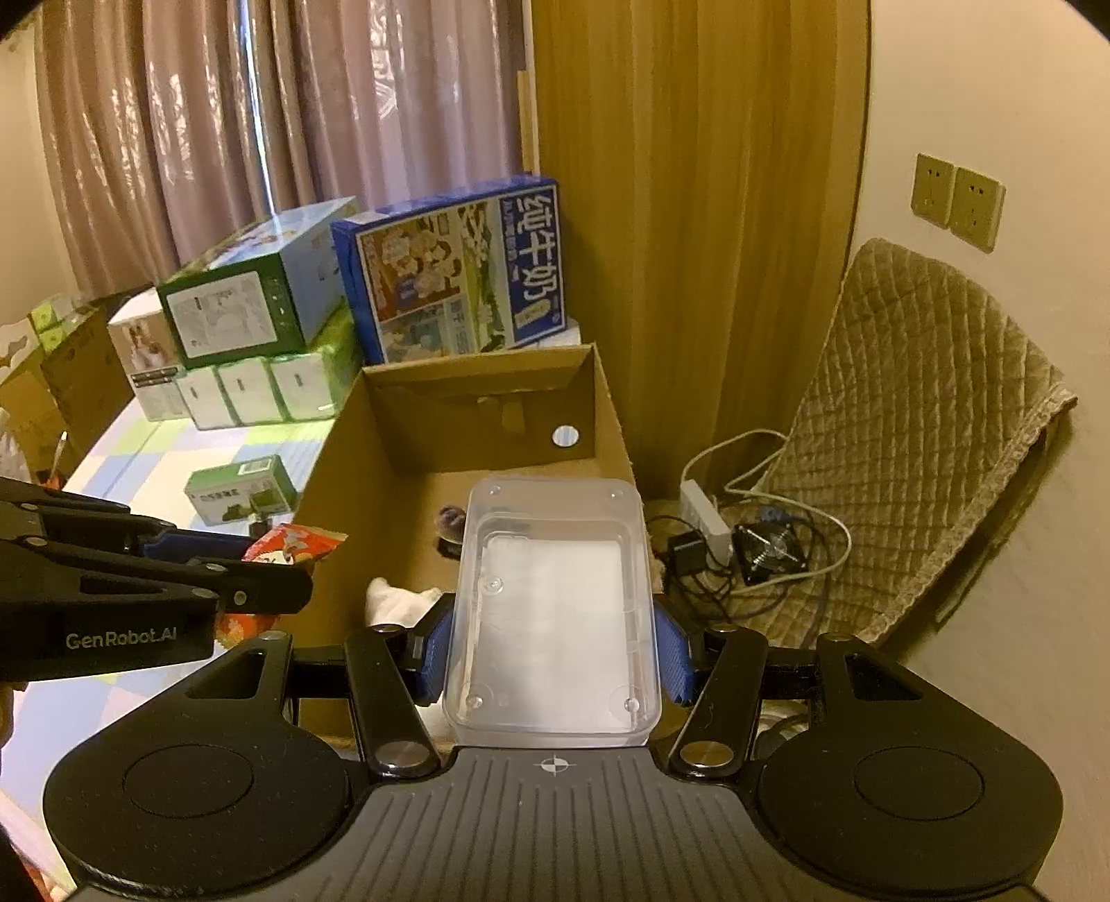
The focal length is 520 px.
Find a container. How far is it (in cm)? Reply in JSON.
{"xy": [553, 662], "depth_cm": 11.7}
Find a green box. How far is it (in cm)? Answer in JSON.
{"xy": [225, 492], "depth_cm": 46.5}
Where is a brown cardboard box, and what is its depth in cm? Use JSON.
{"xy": [417, 434], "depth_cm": 49.1}
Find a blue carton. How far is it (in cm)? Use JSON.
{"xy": [460, 270], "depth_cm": 59.6}
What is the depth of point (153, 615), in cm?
9.8
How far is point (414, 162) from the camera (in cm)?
127.1
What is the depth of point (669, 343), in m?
0.832
